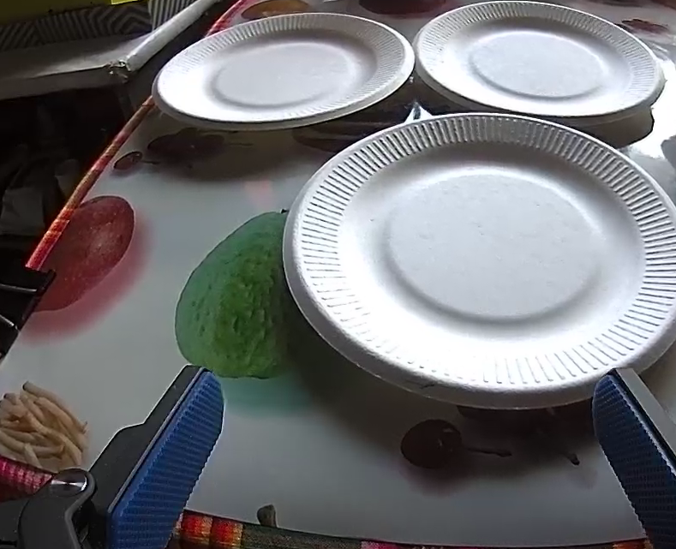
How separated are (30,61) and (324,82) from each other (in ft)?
1.277

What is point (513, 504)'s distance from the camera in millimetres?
145

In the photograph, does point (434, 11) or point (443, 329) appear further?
point (434, 11)

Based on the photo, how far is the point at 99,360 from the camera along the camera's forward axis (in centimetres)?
20.0

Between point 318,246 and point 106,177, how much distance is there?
0.155 meters

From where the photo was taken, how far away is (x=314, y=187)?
0.786 ft

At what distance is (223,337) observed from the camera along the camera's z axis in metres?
0.203

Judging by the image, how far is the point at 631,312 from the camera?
17.7cm

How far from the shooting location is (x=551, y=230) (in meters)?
0.219

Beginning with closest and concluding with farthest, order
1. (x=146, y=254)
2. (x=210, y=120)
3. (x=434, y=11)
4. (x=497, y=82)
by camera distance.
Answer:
(x=146, y=254) → (x=210, y=120) → (x=497, y=82) → (x=434, y=11)

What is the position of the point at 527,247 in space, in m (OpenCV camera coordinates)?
(0.080, -0.011, 0.214)

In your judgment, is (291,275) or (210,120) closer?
(291,275)

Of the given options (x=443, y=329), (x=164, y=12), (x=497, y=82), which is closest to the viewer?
(x=443, y=329)

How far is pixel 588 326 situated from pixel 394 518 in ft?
0.327

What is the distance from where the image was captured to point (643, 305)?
177 mm

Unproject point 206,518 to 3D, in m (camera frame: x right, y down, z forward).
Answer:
(-0.044, 0.079, 0.154)

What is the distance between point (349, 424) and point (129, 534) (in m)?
0.107

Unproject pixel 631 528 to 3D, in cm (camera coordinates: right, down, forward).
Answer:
(8.7, 8.1, 13.1)

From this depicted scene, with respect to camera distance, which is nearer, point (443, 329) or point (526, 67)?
point (443, 329)

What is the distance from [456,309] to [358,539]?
0.093m

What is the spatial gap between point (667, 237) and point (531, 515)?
134 millimetres

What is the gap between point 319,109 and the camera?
0.953 feet

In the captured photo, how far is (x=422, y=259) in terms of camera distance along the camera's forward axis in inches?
8.52
